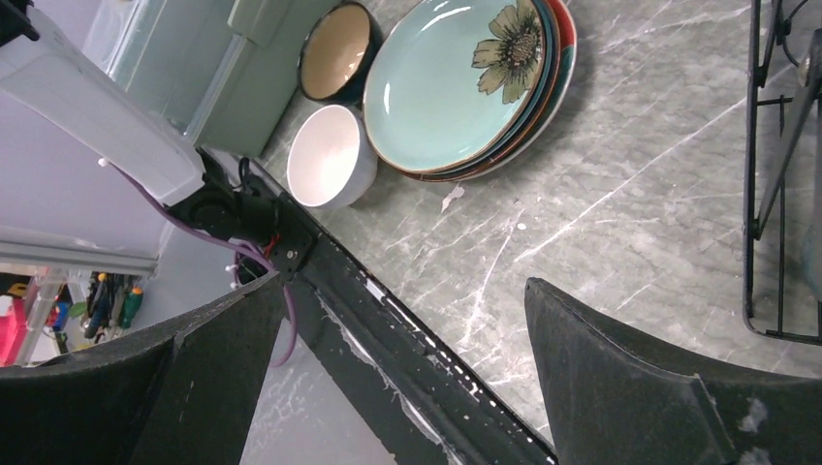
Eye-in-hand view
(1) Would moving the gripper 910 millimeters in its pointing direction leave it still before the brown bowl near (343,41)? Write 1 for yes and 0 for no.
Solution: 0
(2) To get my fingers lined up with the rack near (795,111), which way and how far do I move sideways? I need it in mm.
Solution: Looks like 255 millimeters to the right.
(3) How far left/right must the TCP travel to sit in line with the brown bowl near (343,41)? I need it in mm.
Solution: Looks like 86 millimeters to the left.
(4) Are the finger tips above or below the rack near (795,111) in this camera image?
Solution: In the camera image, the finger tips are below the rack near (795,111).
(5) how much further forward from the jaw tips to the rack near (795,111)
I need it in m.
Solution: 0.157 meters.
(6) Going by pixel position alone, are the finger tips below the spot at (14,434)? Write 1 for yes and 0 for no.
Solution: 0.
